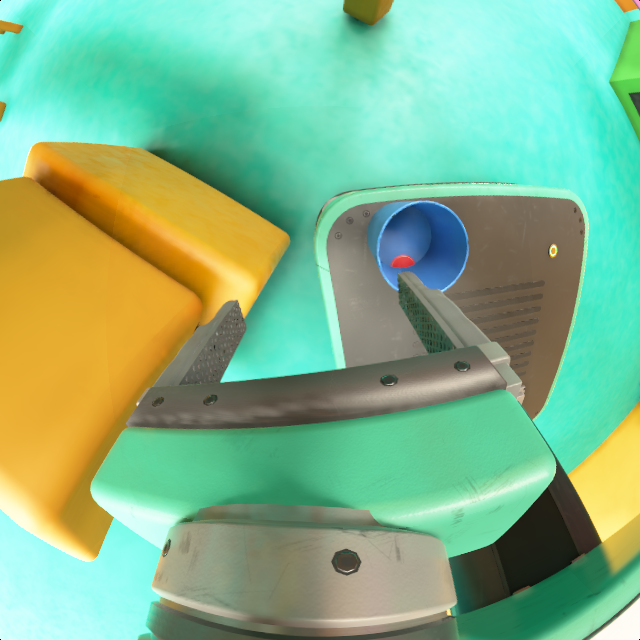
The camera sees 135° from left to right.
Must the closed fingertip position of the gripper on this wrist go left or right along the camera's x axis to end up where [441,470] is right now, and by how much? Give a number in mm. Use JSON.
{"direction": "right", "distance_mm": 23}

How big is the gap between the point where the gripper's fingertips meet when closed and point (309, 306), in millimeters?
440

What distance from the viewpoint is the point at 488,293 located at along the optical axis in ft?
1.092

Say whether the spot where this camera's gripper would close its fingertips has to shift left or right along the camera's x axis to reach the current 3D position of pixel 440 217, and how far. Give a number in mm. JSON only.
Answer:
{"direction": "right", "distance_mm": 123}

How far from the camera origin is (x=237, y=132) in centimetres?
44.9

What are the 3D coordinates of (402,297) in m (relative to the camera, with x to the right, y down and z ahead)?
(0.053, -0.014, 0.170)

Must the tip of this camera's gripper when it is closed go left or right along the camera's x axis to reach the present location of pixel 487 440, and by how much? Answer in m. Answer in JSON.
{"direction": "right", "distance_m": 0.034}

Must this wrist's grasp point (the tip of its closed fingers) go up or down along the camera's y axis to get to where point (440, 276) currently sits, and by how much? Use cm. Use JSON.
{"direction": "up", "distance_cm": 3.2}

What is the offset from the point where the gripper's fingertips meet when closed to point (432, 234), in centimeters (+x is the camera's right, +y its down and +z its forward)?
(13.3, -8.8, 10.6)

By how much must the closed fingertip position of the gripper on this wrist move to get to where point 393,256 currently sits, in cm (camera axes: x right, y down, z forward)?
(8.8, -6.2, 12.3)

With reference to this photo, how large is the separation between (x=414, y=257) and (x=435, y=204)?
106 millimetres

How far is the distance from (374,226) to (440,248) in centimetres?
8.3

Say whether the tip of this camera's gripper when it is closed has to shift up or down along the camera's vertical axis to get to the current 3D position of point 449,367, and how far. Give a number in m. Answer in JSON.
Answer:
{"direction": "down", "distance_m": 0.025}

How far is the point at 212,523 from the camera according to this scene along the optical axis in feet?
0.104

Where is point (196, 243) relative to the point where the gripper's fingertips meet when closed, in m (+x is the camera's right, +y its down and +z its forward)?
(-0.127, -0.067, 0.069)

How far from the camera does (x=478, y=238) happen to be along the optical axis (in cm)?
30.1

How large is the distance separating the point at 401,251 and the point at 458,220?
3.90 inches

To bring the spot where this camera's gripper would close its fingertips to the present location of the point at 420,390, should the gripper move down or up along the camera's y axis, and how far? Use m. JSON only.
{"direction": "down", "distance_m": 0.030}

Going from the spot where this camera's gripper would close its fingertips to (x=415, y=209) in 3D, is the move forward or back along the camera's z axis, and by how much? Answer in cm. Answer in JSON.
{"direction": "forward", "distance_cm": 9.7}

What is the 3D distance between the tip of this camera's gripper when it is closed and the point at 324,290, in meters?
0.155
